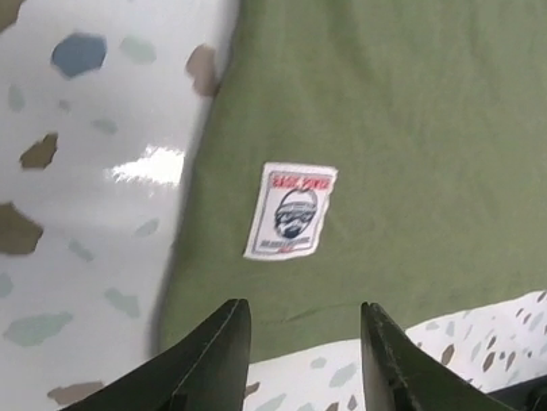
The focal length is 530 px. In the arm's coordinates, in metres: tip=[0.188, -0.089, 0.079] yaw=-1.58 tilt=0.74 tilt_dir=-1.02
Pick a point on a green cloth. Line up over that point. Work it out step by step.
Green cloth: pixel (496, 73)
Going straight down, the gripper lands at: (192, 214)
Offset right in the picture ≈ 0.181 m
Offset up in the picture ≈ 0.031 m
Picture right, in the arm's axes = (cos(yaw), sin(yaw)) = (cos(-1.58), sin(-1.58)) = (-0.009, -1.000)
Picture up, in the arm's axes = (-sin(yaw), cos(yaw)) = (1.000, -0.009)
Move = offset right × picture right + offset up × picture up = 0.181 × (-0.009, -1.000) + 0.031 × (1.000, -0.009) = (0.029, -0.181) m
Target = tip + move = (0.188, -0.089) + (0.029, -0.181) = (0.217, -0.270) m
Length of the move = √(0.029² + (-0.181)²) = 0.183 m
Lined up before the move (within 0.02 m)? 0.183 ≥ 0.02, so no
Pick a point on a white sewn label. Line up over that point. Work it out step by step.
White sewn label: pixel (295, 192)
Going straight down, the gripper lands at: (192, 214)
Offset right in the picture ≈ 0.047 m
Offset up in the picture ≈ -0.005 m (as if seen from straight overhead; perspective puts the point's pixel above the landing spot)
Picture right, in the arm's axes = (cos(yaw), sin(yaw)) = (cos(-1.58), sin(-1.58)) = (-0.009, -1.000)
Picture up, in the arm's axes = (-sin(yaw), cos(yaw)) = (1.000, -0.009)
Move = offset right × picture right + offset up × picture up = 0.047 × (-0.009, -1.000) + (-0.005) × (1.000, -0.009) = (-0.005, -0.047) m
Target = tip + move = (0.188, -0.089) + (-0.005, -0.047) = (0.183, -0.136) m
Length of the move = √((-0.005)² + (-0.047)²) = 0.047 m
Lined up before the move (within 0.02 m)? 0.047 ≥ 0.02, so no
